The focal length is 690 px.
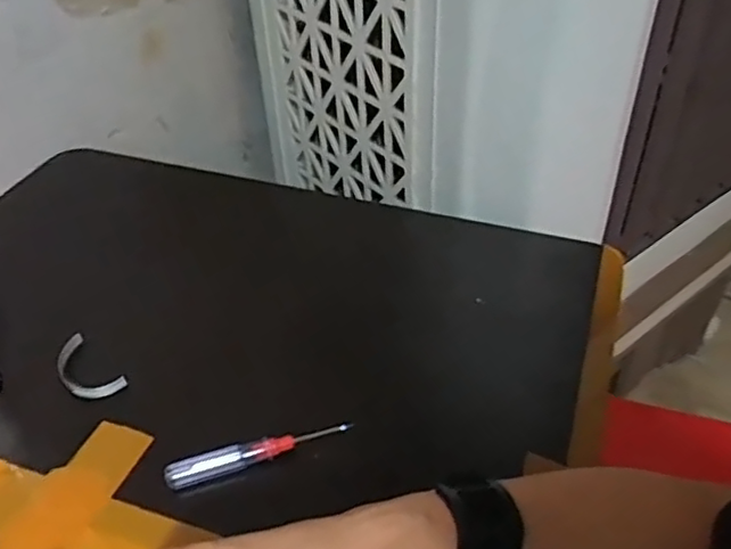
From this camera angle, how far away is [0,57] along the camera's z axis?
683 mm

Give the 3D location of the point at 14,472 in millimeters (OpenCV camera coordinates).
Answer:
(-228, 128, 447)

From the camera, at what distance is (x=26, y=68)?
71.3 cm

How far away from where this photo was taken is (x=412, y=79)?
73.3cm

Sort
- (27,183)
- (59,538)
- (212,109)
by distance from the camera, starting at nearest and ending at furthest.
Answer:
(59,538), (27,183), (212,109)

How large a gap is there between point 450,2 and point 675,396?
3.599 feet

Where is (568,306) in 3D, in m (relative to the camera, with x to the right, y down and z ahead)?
(0.194, 0.031, 0.657)

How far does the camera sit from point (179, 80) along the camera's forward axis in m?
0.938

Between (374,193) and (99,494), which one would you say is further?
(374,193)

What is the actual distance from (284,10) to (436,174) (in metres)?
0.300

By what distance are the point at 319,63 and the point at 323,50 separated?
25 mm

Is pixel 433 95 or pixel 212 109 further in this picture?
pixel 212 109

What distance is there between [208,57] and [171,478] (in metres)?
0.718

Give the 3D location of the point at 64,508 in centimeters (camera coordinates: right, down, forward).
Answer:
(-18.8, 14.6, 43.0)

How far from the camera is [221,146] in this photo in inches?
42.89

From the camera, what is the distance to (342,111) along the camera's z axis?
0.876 metres

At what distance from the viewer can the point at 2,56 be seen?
684mm

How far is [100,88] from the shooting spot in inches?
31.94

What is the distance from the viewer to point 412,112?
2.501 ft

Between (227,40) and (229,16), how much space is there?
35 mm

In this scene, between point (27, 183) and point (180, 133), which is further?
point (180, 133)

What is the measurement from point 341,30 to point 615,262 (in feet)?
1.375

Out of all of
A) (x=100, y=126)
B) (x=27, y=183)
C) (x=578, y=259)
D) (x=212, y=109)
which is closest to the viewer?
(x=578, y=259)
